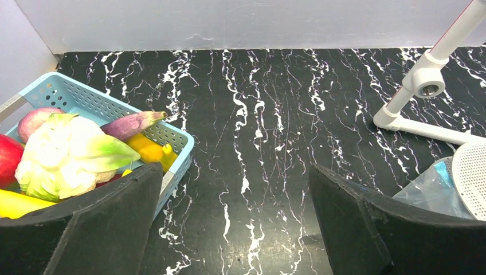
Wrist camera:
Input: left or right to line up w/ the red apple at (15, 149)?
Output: left
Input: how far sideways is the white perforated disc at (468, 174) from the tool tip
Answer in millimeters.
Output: right: 363 millimeters
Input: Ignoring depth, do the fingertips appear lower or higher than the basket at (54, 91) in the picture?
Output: lower
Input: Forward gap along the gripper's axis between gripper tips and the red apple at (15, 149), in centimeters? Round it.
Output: 11 centimeters
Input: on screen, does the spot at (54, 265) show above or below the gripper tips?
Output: below
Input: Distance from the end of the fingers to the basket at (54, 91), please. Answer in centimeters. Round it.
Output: 44 centimeters
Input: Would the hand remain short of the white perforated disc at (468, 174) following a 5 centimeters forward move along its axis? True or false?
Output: true
